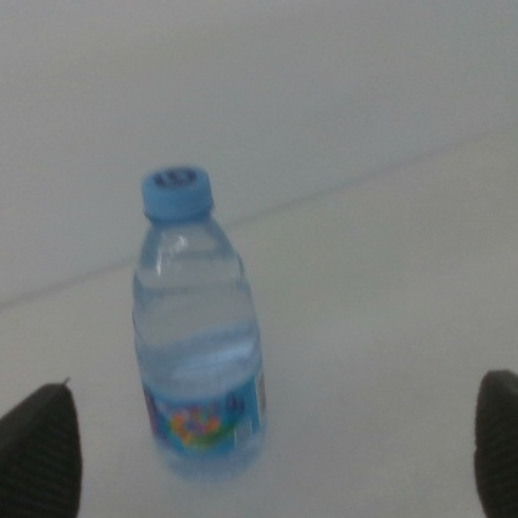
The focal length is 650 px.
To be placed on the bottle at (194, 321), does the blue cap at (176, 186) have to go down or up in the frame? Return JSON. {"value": "down"}
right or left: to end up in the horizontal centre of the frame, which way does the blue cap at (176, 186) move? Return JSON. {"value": "right"}
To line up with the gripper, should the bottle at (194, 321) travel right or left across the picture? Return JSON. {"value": "right"}
